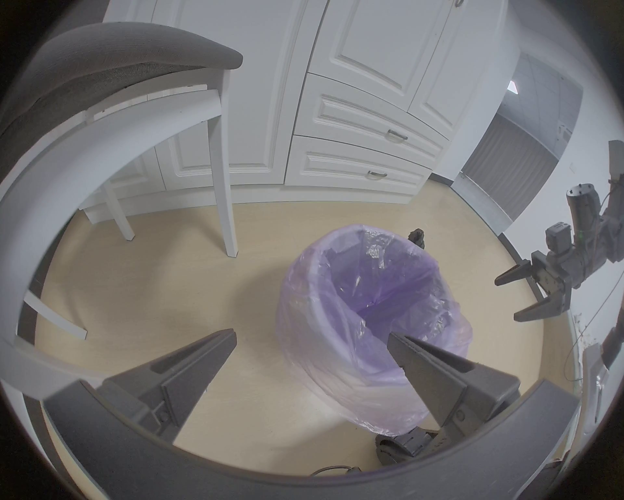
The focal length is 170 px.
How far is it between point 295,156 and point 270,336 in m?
0.52

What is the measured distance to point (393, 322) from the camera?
241mm

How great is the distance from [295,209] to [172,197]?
45.2cm

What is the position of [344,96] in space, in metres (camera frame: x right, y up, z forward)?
(0.096, 0.452, 0.383)

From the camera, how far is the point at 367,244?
0.28 m

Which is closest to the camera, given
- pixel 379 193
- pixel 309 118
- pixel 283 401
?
pixel 283 401

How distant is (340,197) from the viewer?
732 mm

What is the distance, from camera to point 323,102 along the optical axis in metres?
0.39

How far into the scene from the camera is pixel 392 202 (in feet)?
2.91

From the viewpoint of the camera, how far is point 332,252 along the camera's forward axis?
0.24 meters

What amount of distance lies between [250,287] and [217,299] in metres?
0.09

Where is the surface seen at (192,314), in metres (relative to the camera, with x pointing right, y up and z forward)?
(-0.274, -0.146, 0.323)

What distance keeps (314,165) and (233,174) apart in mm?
275

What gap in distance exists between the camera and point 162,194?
428 mm

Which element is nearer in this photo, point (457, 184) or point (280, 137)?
point (280, 137)

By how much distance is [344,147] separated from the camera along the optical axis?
529 millimetres

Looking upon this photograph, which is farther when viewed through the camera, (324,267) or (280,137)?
(280,137)

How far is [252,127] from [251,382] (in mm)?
617

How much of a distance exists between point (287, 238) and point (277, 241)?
0.04m

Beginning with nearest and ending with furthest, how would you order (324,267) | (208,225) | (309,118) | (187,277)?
(324,267) → (187,277) → (309,118) → (208,225)

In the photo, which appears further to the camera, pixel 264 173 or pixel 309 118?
pixel 264 173

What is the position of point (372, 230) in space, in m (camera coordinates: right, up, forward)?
(0.100, 0.033, 0.271)

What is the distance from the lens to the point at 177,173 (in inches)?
15.67
